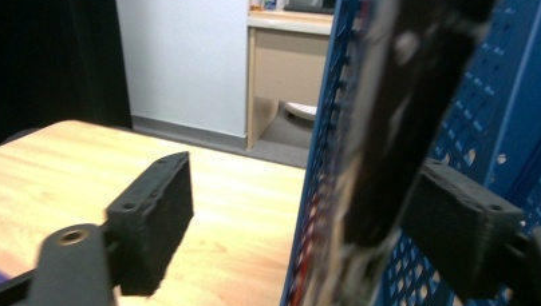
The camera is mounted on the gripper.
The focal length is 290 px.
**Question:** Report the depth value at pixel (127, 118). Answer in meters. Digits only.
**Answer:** 1.59

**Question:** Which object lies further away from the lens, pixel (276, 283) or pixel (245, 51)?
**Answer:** pixel (245, 51)

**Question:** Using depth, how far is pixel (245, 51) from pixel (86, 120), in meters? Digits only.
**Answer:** 0.90

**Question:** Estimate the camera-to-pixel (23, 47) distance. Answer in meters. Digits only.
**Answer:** 1.29

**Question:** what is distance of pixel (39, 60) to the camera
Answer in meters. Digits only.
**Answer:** 1.36

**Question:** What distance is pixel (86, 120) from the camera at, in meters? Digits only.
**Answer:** 1.49

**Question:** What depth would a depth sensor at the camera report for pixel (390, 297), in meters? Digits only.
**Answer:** 0.24

